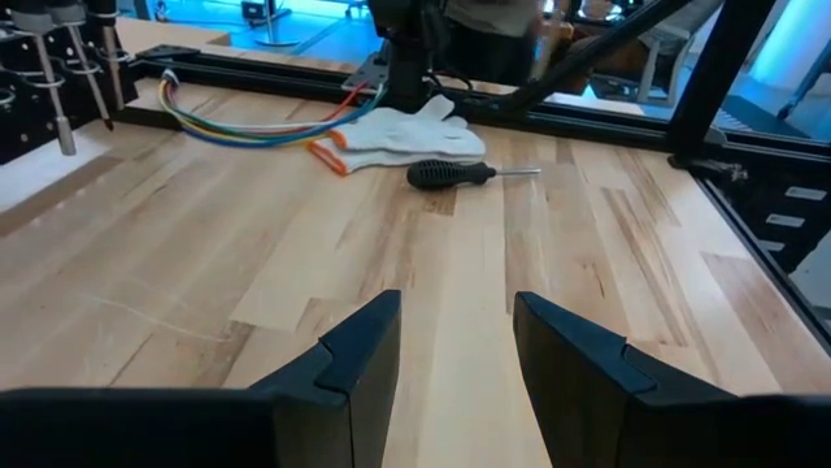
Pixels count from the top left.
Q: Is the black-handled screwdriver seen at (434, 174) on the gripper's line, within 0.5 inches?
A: no
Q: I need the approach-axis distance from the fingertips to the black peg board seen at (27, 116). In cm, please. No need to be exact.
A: 26 centimeters
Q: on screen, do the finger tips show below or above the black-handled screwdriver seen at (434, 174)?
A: below
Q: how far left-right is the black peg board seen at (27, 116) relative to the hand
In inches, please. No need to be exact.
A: 13 inches to the left
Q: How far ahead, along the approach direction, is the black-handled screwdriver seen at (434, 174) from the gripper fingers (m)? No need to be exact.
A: 0.30 meters
